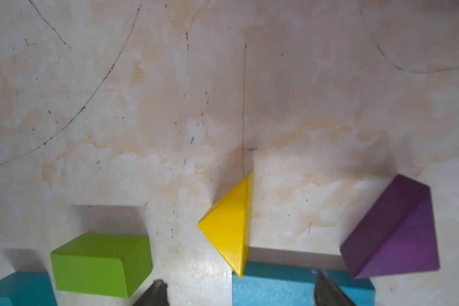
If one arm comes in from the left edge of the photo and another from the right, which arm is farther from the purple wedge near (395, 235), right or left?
Left

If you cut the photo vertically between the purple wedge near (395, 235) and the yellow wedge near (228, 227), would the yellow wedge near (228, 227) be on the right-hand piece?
No

